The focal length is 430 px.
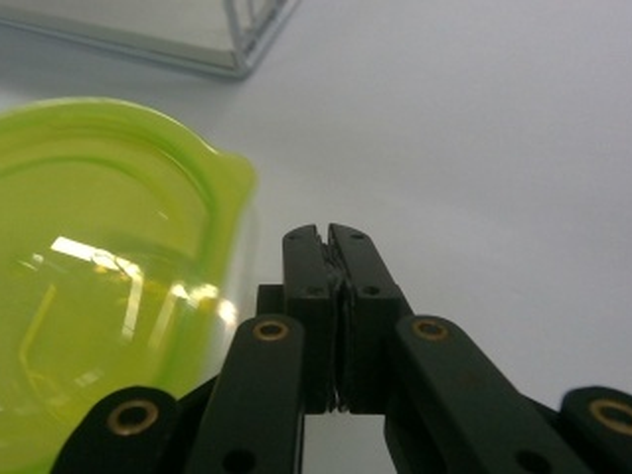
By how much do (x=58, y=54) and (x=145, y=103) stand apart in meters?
0.071

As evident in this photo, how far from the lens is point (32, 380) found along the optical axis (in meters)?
0.128

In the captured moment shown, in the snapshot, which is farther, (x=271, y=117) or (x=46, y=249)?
(x=271, y=117)

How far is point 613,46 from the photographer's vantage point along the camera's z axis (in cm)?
21.4

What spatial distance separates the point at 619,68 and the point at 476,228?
114 millimetres

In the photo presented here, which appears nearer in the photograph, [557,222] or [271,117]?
[557,222]

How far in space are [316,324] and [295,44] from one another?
0.185 meters

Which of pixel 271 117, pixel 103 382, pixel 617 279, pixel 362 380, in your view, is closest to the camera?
pixel 362 380

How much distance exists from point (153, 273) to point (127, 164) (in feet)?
0.169

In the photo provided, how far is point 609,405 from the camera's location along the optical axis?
0.195 feet

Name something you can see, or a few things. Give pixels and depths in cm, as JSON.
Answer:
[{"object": "container", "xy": [36, 287], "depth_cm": 15.4}]

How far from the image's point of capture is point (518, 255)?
164 millimetres

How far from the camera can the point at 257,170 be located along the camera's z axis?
0.185m

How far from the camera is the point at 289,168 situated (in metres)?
0.185

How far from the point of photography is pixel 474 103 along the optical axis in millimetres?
200

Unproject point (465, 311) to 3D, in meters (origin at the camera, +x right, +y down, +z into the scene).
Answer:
(0.052, 0.026, 0.155)

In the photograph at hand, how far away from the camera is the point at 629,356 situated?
5.80 inches

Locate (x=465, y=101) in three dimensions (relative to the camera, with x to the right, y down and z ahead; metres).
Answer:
(0.068, -0.062, 0.201)
